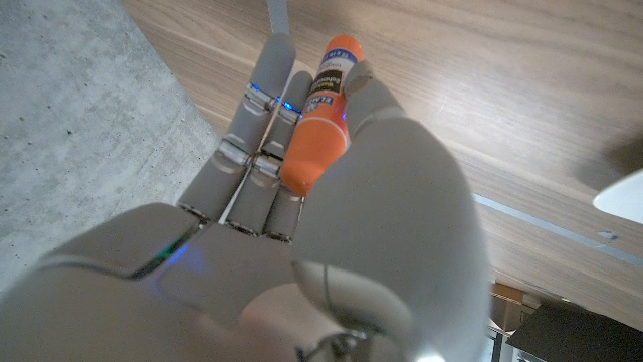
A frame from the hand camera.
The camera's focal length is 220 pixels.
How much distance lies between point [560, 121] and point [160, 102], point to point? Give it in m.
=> 0.498m or so.
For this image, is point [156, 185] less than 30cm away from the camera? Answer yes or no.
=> no
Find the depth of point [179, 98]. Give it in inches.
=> About 15.9in.
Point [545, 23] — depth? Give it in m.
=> 0.127m from the camera.
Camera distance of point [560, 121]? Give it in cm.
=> 17.1cm, roughly.
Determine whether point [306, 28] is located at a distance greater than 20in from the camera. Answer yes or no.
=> no
